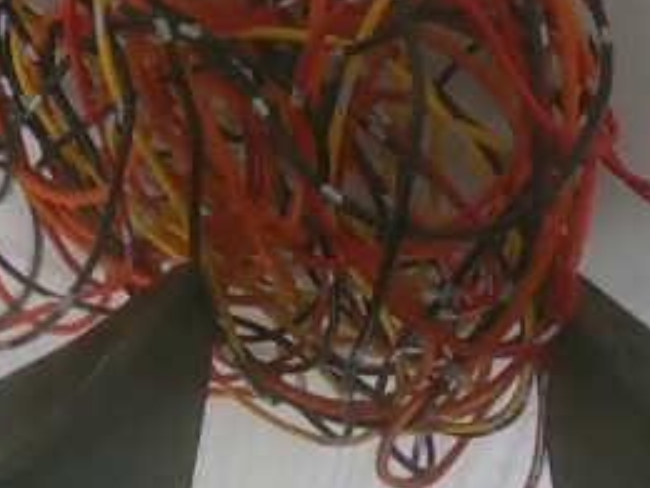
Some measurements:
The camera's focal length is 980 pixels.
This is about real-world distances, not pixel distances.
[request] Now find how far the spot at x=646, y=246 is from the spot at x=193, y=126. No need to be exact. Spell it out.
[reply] eight centimetres
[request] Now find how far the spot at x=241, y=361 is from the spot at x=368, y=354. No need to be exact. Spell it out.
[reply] two centimetres
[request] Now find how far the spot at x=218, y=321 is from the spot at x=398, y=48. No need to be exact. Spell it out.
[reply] five centimetres
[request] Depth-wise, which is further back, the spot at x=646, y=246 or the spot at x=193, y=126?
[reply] the spot at x=646, y=246
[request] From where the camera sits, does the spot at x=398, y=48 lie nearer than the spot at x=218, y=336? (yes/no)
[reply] yes
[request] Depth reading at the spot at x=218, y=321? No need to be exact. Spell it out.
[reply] sixteen centimetres
